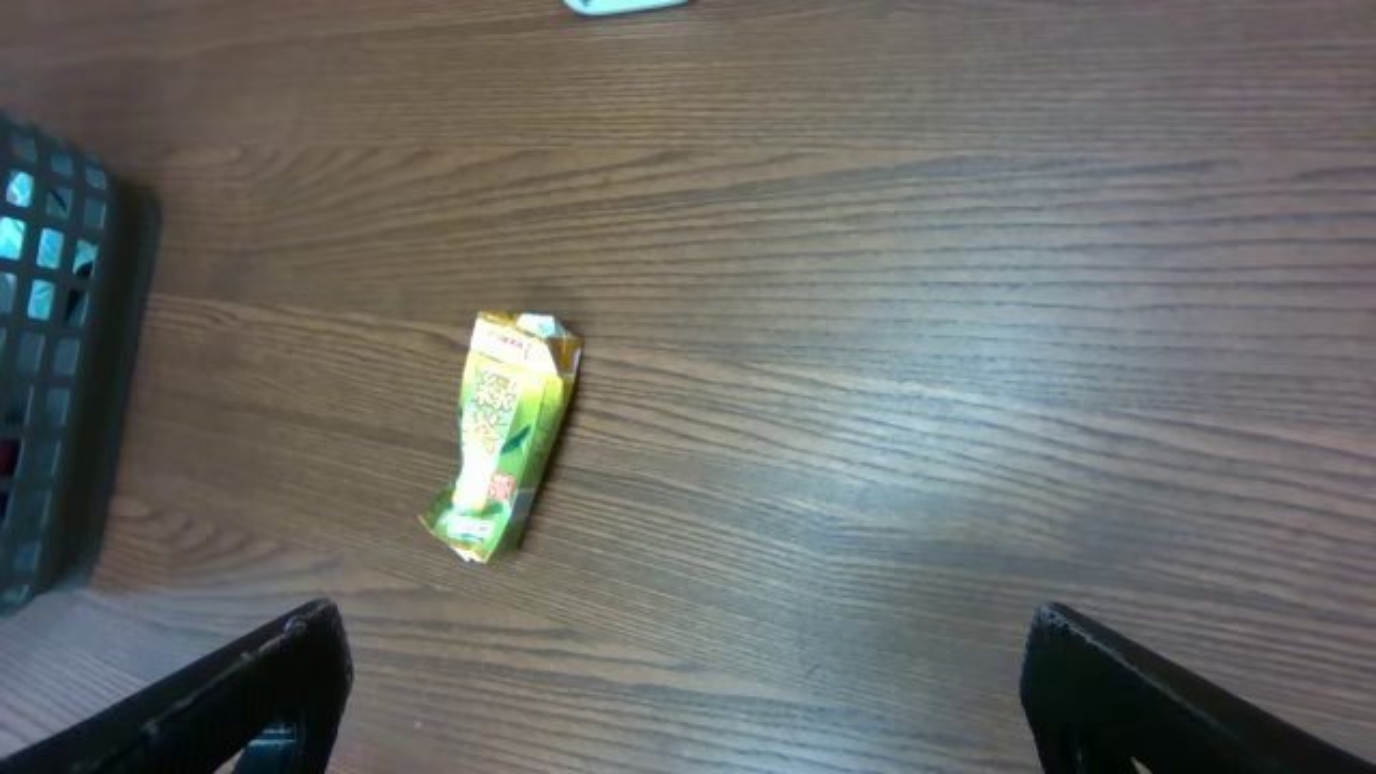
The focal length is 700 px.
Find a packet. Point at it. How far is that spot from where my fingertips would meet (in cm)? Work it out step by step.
Where the fingertips would meet: pixel (679, 639), depth ≈ 9.5 cm
Packet: pixel (523, 351), depth ≈ 38.8 cm
Forward = object depth − fingertip depth = 38.8 − 9.5 = 29.3 cm
Right of the fingertips ≈ -8.7 cm
Down from the fingertips ≈ -5.3 cm
Distance = √(forward² + right² + down²) = √(29.3² + (-8.7)² + (-5.3)²) = 31.0 cm
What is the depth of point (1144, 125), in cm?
32.9
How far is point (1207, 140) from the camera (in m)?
0.319
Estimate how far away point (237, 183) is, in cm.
54.1
